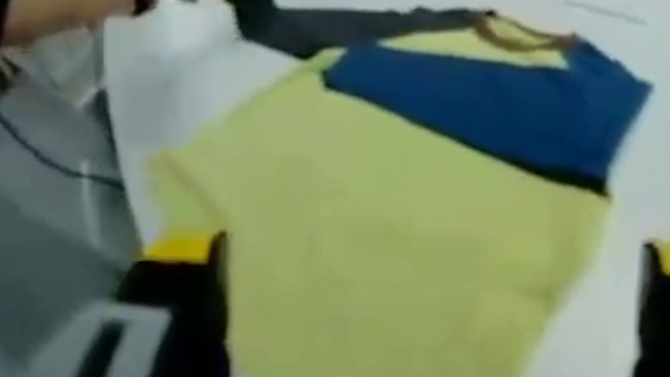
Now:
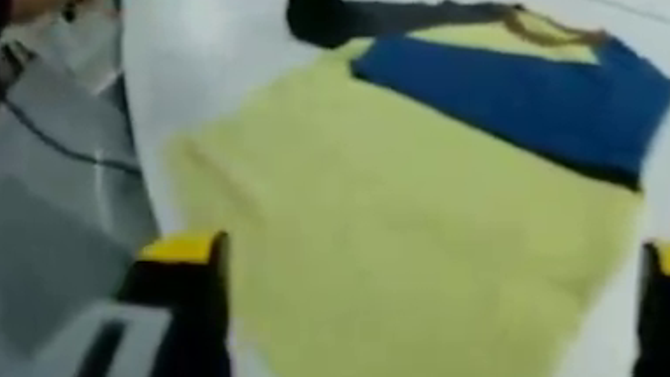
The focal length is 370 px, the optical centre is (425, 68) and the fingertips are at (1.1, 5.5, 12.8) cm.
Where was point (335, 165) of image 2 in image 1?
[308, 176]
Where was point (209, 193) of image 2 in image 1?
[188, 206]
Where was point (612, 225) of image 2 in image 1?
[580, 230]
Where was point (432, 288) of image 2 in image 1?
[401, 296]
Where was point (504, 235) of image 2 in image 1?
[471, 244]
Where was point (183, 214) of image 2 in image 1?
[163, 228]
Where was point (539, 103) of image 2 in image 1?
[508, 110]
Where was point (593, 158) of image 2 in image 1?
[562, 164]
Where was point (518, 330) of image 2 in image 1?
[486, 337]
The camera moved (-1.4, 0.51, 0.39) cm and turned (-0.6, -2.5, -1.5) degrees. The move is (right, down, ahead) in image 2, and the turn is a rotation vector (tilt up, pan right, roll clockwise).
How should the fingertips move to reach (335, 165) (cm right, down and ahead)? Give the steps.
Match in image 1: (308, 176)
Lens distortion: too large to triangulate
Depth ≈ 28.1 cm
Right of the camera ≈ -7.1 cm
Down from the camera ≈ 7.7 cm
Offset = (right, down, depth) - fingertips = (-7.1, 7.7, 28.1) - (1.1, 5.5, 12.8) = (-8.2, 2.2, 15.3) cm
Would the fingertips close on that exact spot? no
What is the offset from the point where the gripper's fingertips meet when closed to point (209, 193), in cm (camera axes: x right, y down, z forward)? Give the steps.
Match in image 1: (188, 206)
Lens distortion: too large to triangulate
Depth ≈ 26.1 cm
Right of the camera ≈ -18.3 cm
Down from the camera ≈ 10.6 cm
Offset = (right, down, depth) - fingertips = (-18.3, 10.6, 26.1) - (1.1, 5.5, 12.8) = (-19.4, 5.1, 13.3) cm
Would the fingertips close on that exact spot? no
